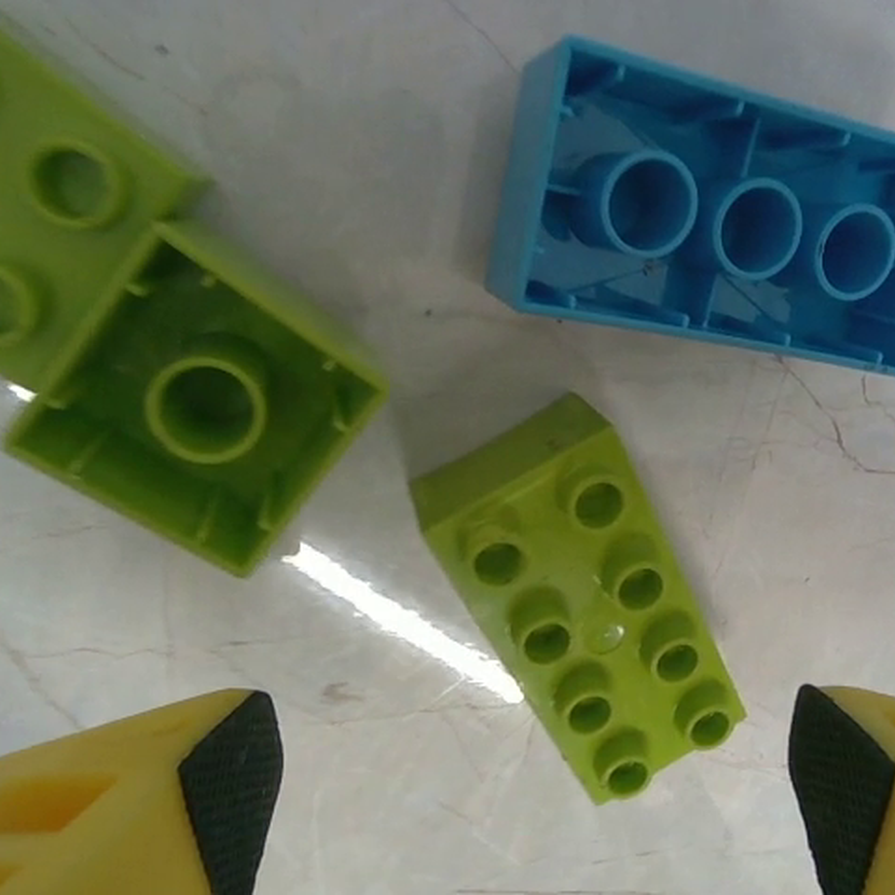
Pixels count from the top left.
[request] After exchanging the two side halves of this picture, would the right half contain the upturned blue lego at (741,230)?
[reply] No.
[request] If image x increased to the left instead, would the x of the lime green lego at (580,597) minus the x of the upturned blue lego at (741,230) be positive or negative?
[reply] Positive.
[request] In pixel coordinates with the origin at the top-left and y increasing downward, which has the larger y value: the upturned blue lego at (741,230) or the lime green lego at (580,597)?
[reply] The lime green lego.
